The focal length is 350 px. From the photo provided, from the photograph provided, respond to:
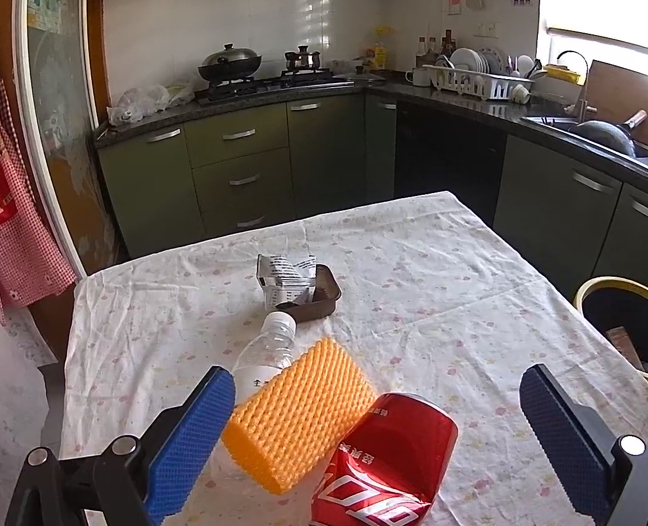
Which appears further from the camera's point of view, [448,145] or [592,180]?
[448,145]

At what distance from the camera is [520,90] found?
115.9 centimetres

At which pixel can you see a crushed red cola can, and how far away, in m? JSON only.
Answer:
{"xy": [388, 470], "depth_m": 0.188}

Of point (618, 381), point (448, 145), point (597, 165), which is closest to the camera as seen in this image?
point (618, 381)

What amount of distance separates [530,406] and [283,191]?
166.5 centimetres

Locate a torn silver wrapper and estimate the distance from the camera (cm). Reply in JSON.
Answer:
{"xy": [285, 275], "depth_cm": 34.8}

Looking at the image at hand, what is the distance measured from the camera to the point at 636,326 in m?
0.431

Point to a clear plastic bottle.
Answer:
(268, 350)

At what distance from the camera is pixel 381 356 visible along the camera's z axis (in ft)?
1.073

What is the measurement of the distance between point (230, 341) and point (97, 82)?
177.9 centimetres

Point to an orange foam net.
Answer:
(296, 419)

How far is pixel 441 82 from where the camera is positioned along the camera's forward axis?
1.394 m

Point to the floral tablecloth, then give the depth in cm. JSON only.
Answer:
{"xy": [434, 270], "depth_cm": 43.3}

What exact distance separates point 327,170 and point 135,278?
139.8 cm

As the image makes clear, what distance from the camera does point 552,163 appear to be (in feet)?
2.580

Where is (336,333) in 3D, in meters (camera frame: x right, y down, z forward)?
(0.012, 0.072, 0.358)

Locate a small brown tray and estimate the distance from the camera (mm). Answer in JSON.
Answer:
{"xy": [328, 298], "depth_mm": 364}

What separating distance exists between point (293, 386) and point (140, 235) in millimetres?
1540

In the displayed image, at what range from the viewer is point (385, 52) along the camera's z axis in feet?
6.222

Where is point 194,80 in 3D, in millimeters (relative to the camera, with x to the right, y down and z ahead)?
(-745, -996, 1668)

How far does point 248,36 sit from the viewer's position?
1.658m

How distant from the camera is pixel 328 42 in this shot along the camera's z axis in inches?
72.87

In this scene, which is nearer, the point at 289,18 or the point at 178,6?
the point at 178,6
